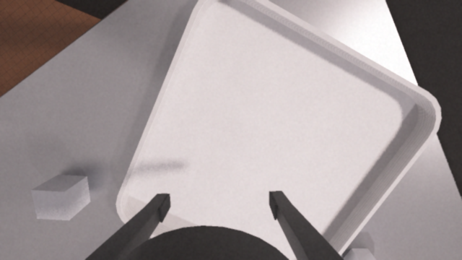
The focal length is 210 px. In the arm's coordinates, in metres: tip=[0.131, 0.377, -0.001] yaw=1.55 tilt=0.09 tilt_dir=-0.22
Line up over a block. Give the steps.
Block: at (60, 197)
Going straight down, the gripper lands at: (224, 153)
Error right in the picture ≈ -0.184 m
Error up in the picture ≈ -0.038 m
Picture right, in the arm's axes = (cos(yaw), sin(yaw)) = (cos(1.55), sin(1.55)) = (0.021, 1.000)
Picture up, in the arm's axes = (-sin(yaw), cos(yaw)) = (-1.000, 0.021)
Move = error right × picture right + error up × picture up = -0.184 × (0.021, 1.000) + (-0.038) × (-1.000, 0.021) = (0.034, -0.185) m
New position = tip + move = (0.131, 0.377) + (0.034, -0.185) = (0.165, 0.192) m
Distance to move = √(0.034² + (-0.185)²) = 0.188 m
Already lined up (within 0.02 m)? 0.188 ≥ 0.02, so no
